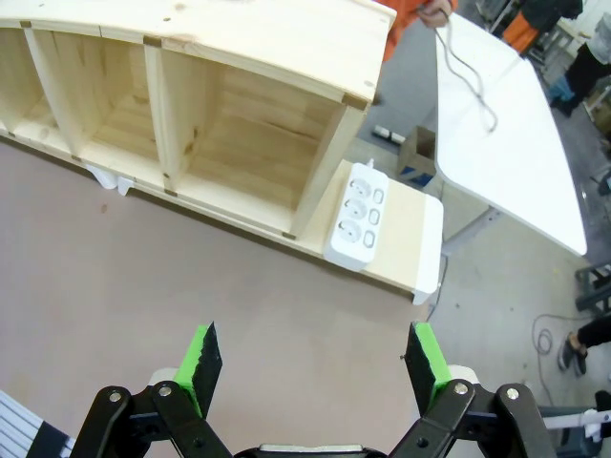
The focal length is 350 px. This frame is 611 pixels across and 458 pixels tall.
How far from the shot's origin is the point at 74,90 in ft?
1.266

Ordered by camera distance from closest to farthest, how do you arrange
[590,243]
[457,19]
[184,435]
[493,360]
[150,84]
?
[184,435] < [150,84] < [457,19] < [493,360] < [590,243]

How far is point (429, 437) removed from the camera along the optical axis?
2.78 inches

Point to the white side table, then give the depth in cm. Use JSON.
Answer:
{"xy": [516, 162], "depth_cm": 87.7}

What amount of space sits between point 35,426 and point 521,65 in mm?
2066

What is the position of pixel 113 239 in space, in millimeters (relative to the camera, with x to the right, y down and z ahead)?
(-311, 4, 496)

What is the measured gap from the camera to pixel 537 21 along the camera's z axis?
225.2cm

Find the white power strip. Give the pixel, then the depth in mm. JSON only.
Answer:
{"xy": [356, 211], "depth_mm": 521}

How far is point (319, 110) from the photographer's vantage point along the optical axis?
51.3cm

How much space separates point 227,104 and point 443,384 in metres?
0.553

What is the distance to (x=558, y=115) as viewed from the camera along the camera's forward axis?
10.346 feet

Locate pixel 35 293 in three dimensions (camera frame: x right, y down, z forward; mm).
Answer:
(-428, 90, 422)

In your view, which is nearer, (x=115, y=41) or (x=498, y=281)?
(x=115, y=41)

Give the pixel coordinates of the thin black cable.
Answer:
(478, 95)

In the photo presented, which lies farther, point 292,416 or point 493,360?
point 493,360

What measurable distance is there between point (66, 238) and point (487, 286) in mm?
1957

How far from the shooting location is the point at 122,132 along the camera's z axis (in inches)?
19.78

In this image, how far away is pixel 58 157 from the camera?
0.484 meters

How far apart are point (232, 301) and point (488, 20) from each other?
5046 mm

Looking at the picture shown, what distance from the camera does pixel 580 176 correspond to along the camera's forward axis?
2.718 m
